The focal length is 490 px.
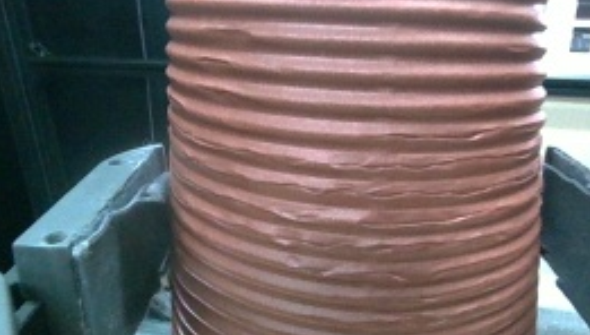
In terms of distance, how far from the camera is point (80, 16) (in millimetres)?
1146

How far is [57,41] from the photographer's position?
1175 millimetres

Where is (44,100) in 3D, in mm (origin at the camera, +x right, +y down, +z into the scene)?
(-614, -165, 1217)

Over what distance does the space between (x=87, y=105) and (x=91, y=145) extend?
0.11 m

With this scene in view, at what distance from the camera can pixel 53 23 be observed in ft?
3.79

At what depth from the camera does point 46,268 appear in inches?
2.73

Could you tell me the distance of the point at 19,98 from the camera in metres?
1.17

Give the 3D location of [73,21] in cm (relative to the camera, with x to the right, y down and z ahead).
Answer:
(-51.8, -34.2, 115.2)

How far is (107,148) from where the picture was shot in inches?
49.75

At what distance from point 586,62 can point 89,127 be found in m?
1.34

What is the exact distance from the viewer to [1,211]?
1.27 metres

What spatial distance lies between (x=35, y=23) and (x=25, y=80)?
13.5 cm

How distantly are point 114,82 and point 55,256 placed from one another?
1206 millimetres

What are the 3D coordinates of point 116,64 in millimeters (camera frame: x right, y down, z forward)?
(-416, -241, 1153)

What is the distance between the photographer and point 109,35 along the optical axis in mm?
1160

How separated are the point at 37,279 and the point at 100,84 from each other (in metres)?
1.23

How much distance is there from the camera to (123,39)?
1.16 meters
